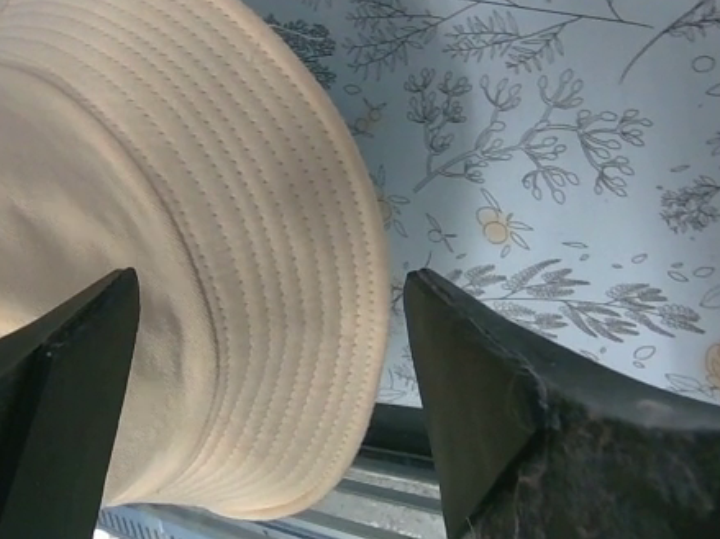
- Scanning the image from left to right, would you reach the tan hat after or before the gripper?
A) before B) after
- A
- With pixel x growing to the right, is the x of the brim minus the x of the tan hat negative or positive?
A) positive B) negative
- A
- Of right or left, which half of the picture lacks the brim?
A) right B) left
- A
